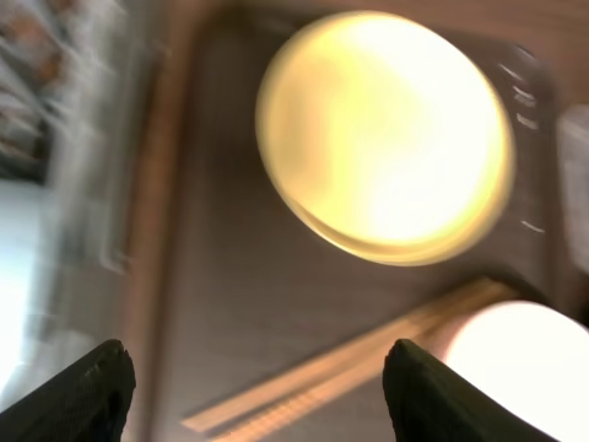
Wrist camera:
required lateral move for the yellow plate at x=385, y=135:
right
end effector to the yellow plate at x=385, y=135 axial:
23.1 cm
